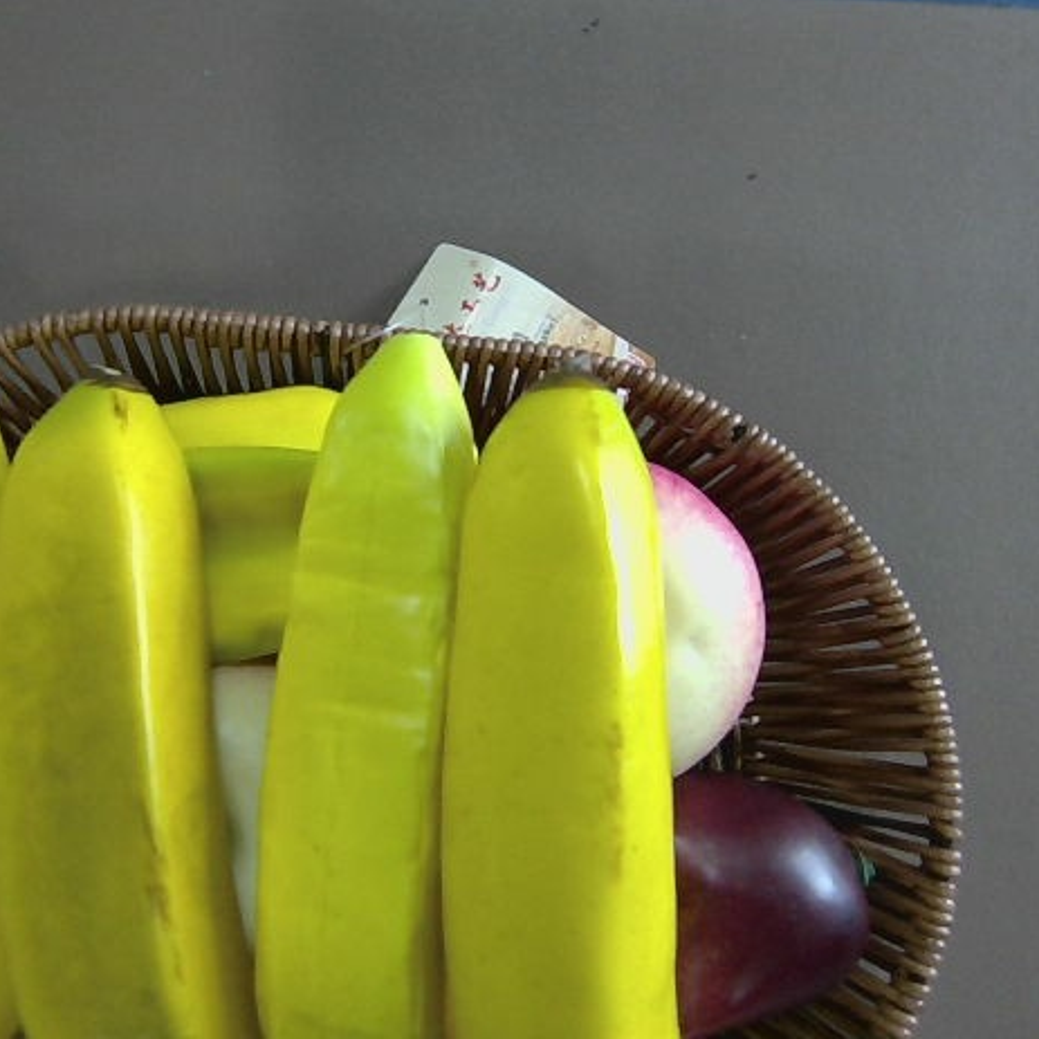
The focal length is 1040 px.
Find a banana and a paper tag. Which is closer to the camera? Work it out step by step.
Banana: at (557, 865), depth ~ 17.6 cm
Paper tag: at (467, 292), depth ~ 29.6 cm
Comparison: 17.6 < 29.6
Answer: banana
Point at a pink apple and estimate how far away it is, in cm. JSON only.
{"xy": [712, 577], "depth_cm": 22.1}
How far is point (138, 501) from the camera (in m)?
0.201
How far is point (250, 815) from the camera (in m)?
0.209
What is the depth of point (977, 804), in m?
0.292
